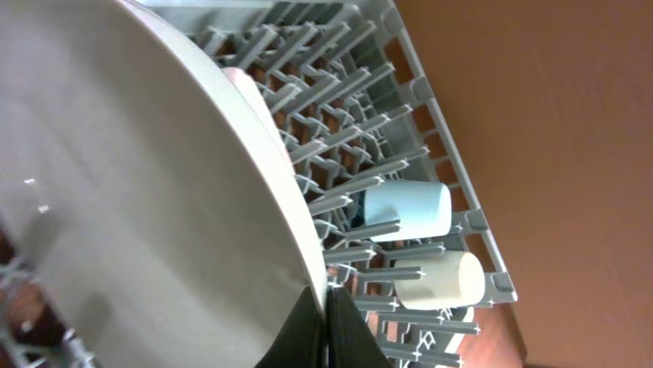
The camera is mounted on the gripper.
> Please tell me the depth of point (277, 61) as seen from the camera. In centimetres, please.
The depth is 36.8 centimetres.
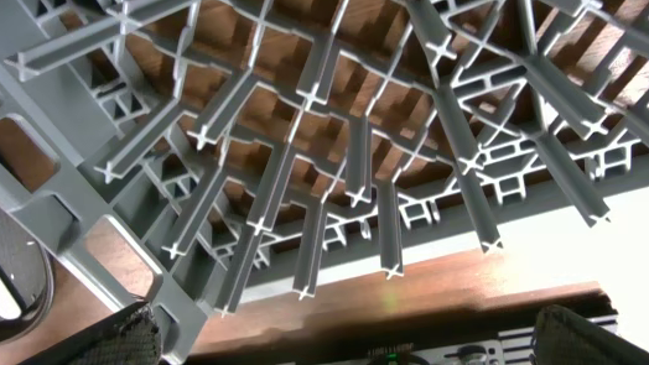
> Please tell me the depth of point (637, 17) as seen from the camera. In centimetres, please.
The depth is 20.5 centimetres.
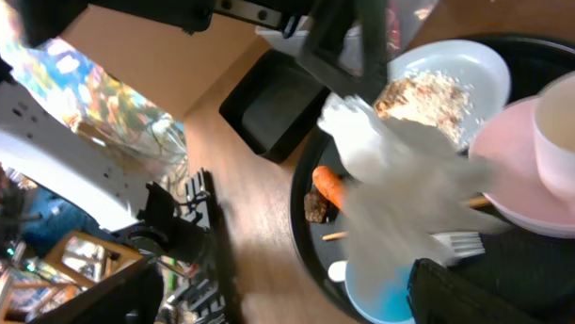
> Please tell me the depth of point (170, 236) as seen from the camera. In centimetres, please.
The depth is 44.2 centimetres.
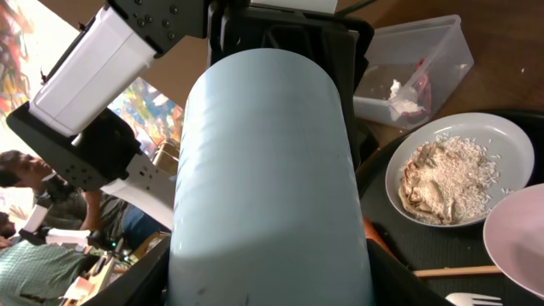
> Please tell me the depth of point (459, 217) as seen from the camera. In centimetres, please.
The depth is 35.9 centimetres.
